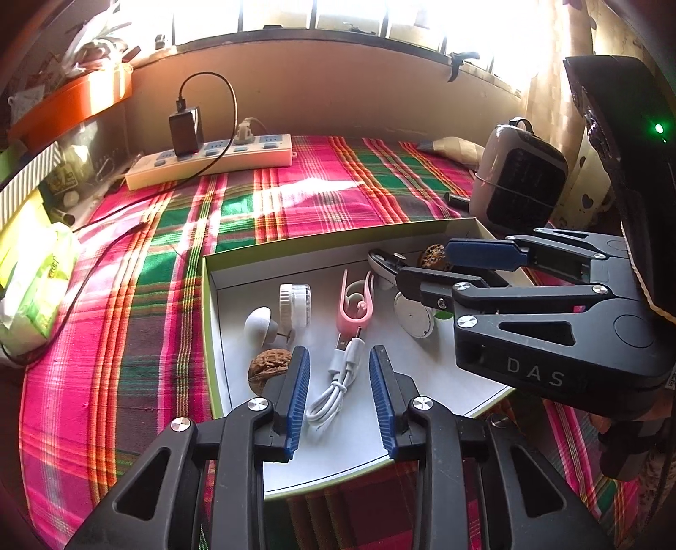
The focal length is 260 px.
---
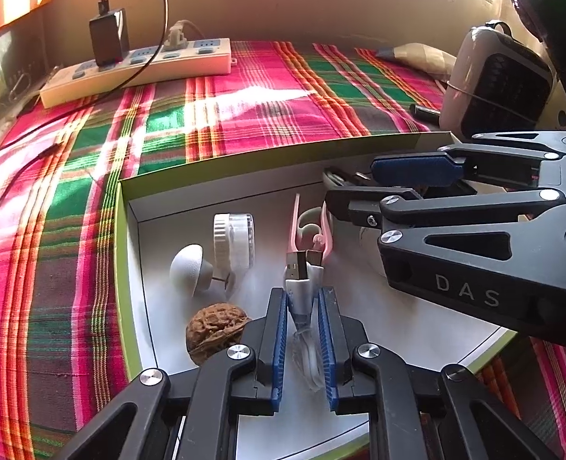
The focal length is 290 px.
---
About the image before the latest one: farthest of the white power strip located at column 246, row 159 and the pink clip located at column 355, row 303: The white power strip
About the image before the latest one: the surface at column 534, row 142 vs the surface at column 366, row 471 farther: The surface at column 534, row 142
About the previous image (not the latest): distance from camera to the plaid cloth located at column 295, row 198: 26.5 centimetres
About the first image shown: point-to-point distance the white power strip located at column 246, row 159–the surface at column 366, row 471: 34.7 centimetres
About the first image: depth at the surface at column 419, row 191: 31.2 centimetres
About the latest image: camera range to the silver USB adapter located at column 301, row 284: 11.8 centimetres
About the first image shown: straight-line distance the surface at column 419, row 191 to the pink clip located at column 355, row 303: 21.7 centimetres
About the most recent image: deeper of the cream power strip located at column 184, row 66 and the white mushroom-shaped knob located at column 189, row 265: The cream power strip
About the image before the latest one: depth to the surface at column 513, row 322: 6.9 centimetres
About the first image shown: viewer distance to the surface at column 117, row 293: 16.4 centimetres
